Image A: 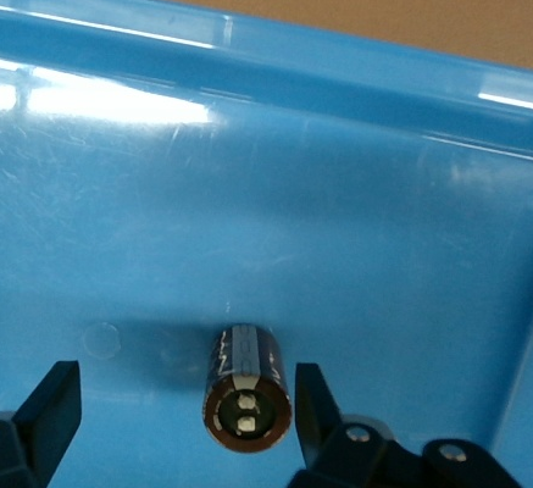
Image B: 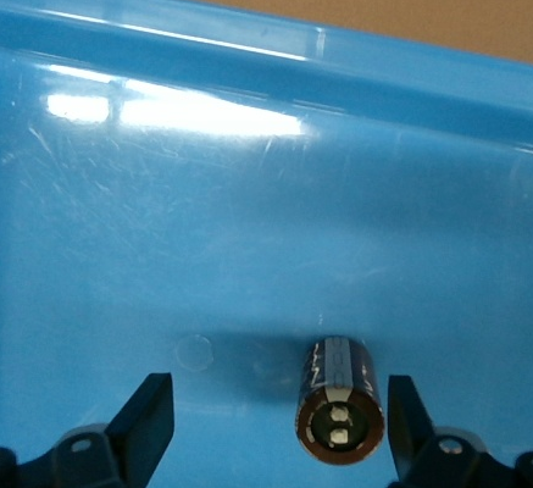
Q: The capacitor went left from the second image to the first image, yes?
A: yes
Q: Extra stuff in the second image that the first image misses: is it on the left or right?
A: left
